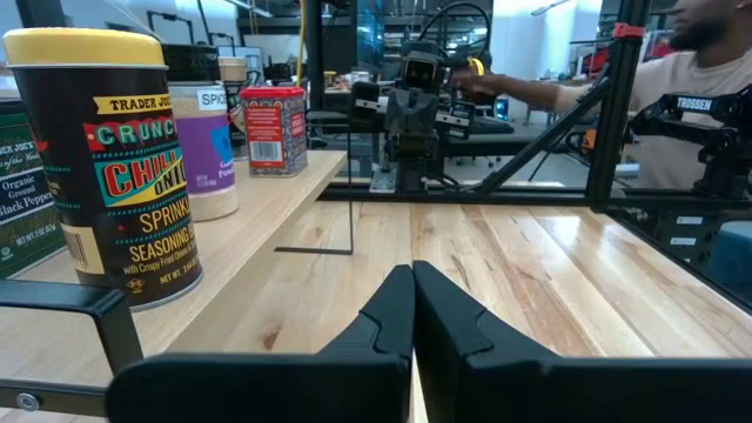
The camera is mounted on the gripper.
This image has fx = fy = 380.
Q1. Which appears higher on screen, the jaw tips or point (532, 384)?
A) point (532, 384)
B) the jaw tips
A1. B

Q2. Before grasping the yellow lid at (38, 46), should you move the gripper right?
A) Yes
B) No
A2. B

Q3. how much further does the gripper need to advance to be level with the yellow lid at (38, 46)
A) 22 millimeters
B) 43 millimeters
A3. B

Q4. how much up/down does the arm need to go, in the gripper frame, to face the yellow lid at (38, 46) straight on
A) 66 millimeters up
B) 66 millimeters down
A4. A

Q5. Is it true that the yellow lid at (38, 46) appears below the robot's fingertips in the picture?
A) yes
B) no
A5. B

